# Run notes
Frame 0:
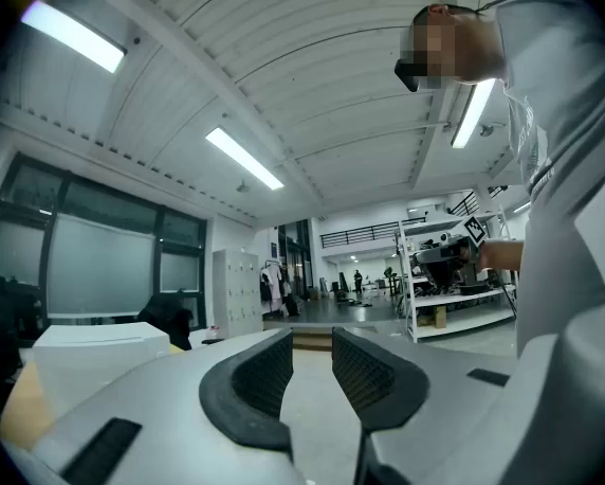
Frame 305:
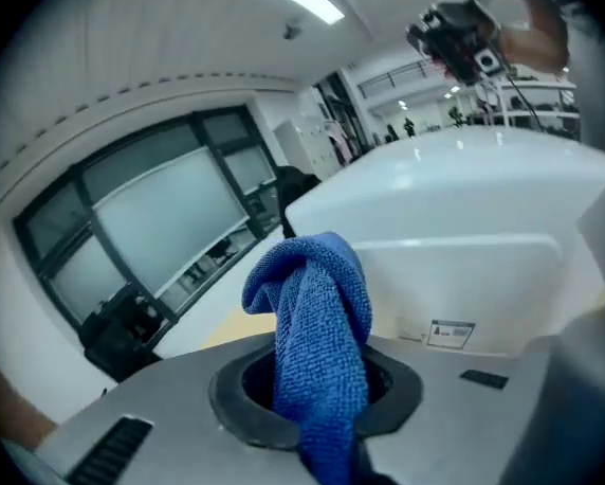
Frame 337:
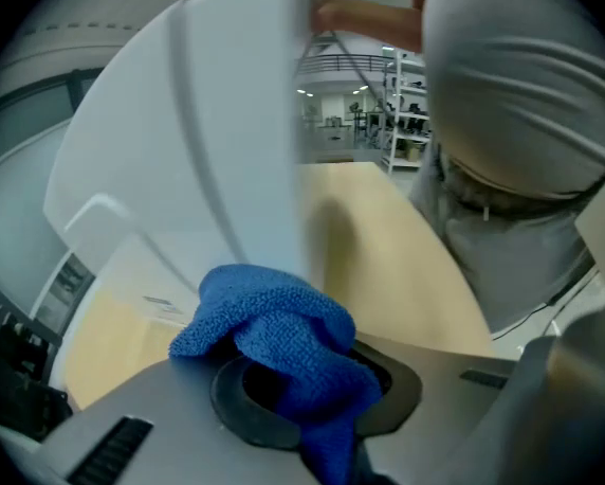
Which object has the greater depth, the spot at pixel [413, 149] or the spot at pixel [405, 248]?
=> The spot at pixel [413, 149]
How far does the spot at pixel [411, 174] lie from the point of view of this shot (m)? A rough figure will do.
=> About 2.3 m
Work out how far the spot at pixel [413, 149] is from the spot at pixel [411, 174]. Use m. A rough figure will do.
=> About 0.4 m
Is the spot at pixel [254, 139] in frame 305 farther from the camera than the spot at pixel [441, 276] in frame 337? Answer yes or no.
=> Yes
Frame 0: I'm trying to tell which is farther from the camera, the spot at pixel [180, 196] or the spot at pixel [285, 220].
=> The spot at pixel [285, 220]
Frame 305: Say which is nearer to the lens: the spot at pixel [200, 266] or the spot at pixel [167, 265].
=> The spot at pixel [167, 265]
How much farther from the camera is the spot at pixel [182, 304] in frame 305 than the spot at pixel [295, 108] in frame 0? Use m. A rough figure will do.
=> 0.3 m
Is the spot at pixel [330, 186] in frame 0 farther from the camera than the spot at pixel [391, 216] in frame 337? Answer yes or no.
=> Yes
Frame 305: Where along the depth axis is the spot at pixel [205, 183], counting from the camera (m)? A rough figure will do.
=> About 2.0 m
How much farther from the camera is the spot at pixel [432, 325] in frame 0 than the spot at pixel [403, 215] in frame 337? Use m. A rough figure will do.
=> 1.4 m
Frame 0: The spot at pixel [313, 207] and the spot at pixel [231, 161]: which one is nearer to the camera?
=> The spot at pixel [231, 161]
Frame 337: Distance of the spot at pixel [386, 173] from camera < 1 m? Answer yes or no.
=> No
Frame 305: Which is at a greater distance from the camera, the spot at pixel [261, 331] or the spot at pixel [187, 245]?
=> The spot at pixel [187, 245]
